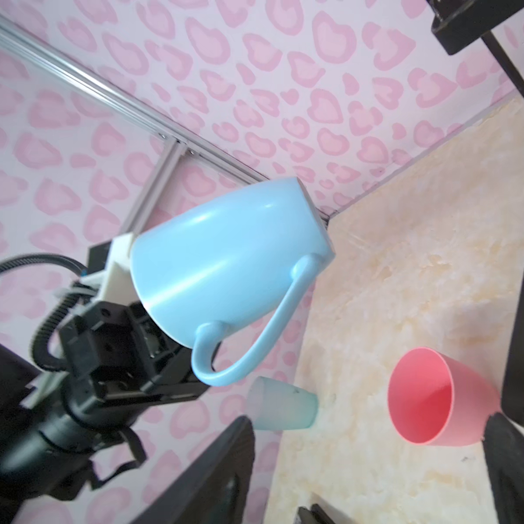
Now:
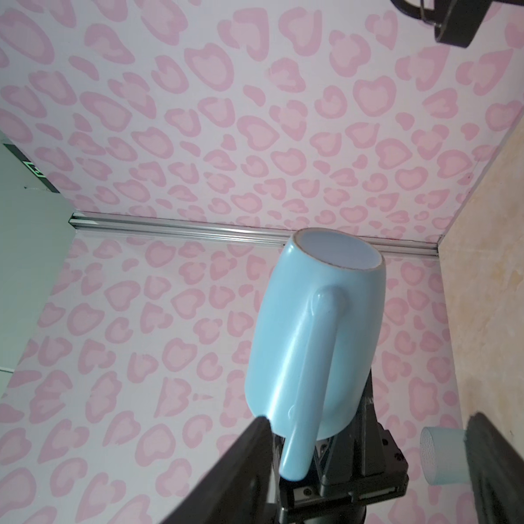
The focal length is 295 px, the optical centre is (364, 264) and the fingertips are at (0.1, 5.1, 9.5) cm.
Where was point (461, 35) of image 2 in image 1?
[451, 43]
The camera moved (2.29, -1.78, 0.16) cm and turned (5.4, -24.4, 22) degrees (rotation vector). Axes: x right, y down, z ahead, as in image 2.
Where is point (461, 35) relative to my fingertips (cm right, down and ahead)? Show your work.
Match in image 1: (451, 43)
Lens distortion: small, but non-square pixels can throw off triangulation
Depth ≈ 16.0 cm
Right of the camera ≈ 5.3 cm
Down from the camera ≈ -11.6 cm
From the fingertips = (right, down, depth) - fingertips = (5.3, -11.6, 16.0) - (0.1, 5.1, 9.5) = (5.2, -16.7, 6.5) cm
If I closed now, would that point be between the fingertips? no
